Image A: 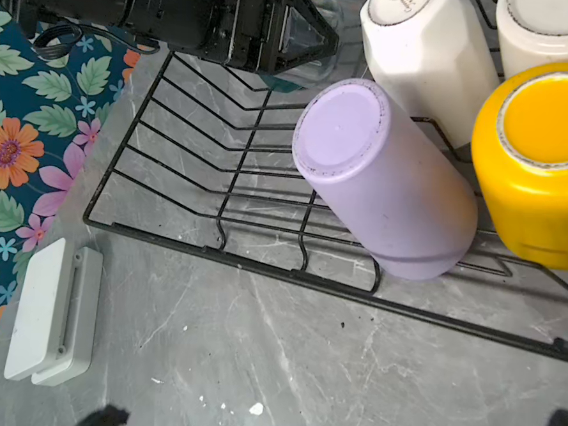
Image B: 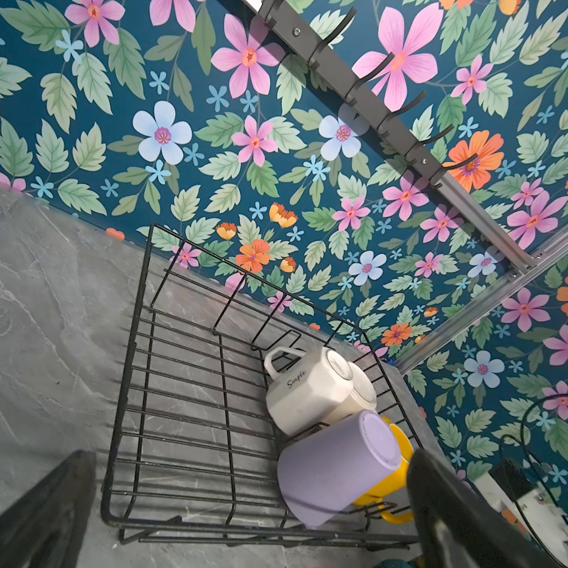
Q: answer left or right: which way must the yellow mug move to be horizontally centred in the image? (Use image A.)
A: left
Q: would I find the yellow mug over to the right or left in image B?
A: right
